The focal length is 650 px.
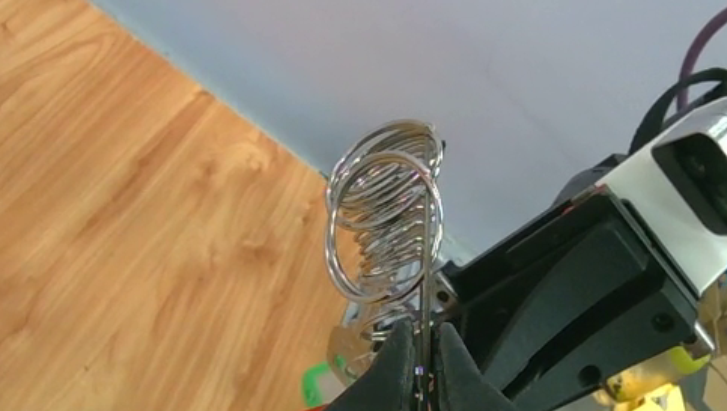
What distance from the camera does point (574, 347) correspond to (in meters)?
0.228

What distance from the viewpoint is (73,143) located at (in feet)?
2.087

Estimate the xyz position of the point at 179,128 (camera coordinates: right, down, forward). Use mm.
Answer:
(-194, -81, 723)

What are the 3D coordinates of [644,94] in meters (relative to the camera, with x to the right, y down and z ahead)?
(0.317, -0.126, 0.711)

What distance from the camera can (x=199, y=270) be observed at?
64.1 cm

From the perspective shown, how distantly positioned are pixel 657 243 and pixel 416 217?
12.6cm

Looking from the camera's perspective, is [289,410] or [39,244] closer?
[39,244]

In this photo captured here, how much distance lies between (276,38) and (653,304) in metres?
0.637

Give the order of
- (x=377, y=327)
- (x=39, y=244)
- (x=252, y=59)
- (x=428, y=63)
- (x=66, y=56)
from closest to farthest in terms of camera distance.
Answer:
(x=377, y=327) → (x=39, y=244) → (x=66, y=56) → (x=428, y=63) → (x=252, y=59)

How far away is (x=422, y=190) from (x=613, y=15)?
23.64 inches

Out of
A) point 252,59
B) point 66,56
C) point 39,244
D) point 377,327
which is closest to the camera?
point 377,327

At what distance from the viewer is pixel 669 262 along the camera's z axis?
9.27 inches

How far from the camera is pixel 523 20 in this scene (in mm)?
694

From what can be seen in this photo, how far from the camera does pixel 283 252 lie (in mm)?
716

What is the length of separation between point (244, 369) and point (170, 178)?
0.211m

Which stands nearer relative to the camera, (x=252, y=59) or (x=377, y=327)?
(x=377, y=327)

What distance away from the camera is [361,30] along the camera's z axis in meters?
0.748

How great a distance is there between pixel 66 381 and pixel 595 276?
1.444 ft

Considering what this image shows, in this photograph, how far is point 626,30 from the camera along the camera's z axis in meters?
0.672

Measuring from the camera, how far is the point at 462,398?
0.092m

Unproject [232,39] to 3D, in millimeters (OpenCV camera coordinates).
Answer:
(-152, -194, 795)

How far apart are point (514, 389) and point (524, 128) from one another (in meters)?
0.588

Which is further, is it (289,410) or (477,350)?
(289,410)
